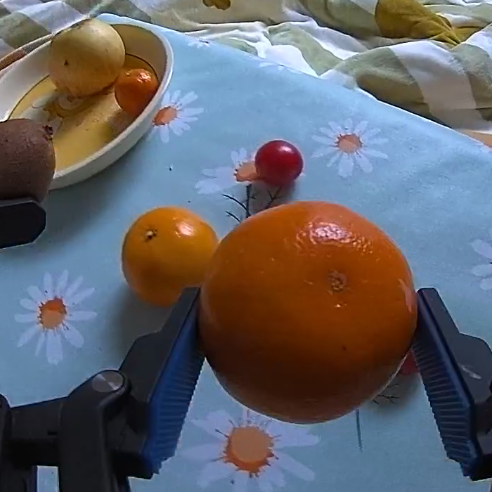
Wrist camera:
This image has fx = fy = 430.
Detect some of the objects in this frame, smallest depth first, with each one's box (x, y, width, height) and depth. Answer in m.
- red cherry tomato: [254, 140, 49, 47], 0.281 m
- yellow pear: [48, 18, 77, 79], 0.316 m

